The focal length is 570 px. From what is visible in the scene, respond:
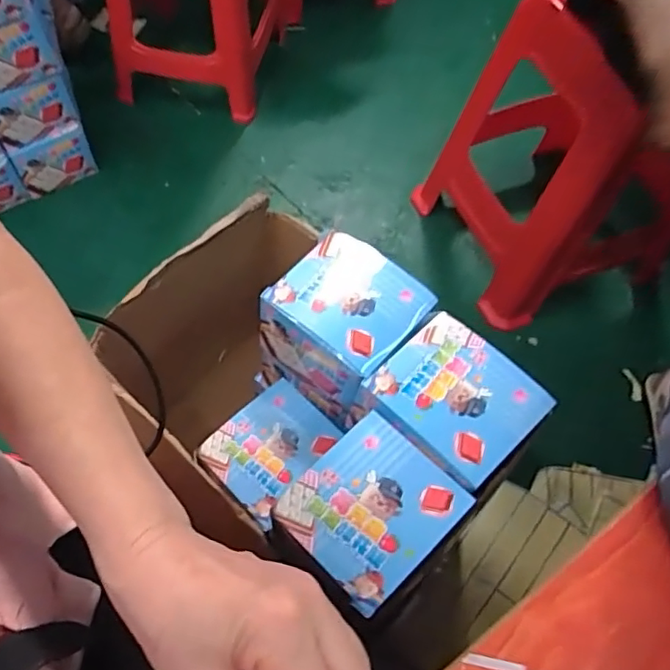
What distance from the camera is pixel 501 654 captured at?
29.6 cm

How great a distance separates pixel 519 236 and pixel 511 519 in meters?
0.52

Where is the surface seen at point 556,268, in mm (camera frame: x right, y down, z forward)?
(384, -110, 1123)

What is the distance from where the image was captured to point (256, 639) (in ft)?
0.72

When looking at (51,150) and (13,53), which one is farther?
(51,150)

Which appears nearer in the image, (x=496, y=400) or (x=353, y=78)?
(x=496, y=400)

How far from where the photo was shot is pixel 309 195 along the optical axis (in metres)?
1.34

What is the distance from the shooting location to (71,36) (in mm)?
1396

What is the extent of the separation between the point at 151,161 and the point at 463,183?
711 millimetres

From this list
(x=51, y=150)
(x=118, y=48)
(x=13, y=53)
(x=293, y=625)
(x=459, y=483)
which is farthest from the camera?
(x=118, y=48)

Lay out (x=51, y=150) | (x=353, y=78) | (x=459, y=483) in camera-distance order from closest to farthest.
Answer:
(x=459, y=483) < (x=51, y=150) < (x=353, y=78)

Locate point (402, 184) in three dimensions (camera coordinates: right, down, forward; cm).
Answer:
(13.7, -32.5, 135.0)

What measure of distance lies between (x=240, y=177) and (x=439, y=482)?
0.96 metres

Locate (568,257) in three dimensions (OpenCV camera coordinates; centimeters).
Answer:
(40.0, -12.8, 111.2)

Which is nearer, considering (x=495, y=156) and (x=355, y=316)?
(x=355, y=316)

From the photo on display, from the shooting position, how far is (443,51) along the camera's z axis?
164.8 cm

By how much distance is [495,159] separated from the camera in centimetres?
140.4

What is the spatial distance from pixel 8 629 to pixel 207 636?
144 millimetres

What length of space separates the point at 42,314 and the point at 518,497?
35.64 inches

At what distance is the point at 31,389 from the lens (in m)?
0.26

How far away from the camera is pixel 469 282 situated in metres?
1.33

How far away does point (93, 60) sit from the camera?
1455mm

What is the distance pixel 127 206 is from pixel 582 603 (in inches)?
48.83
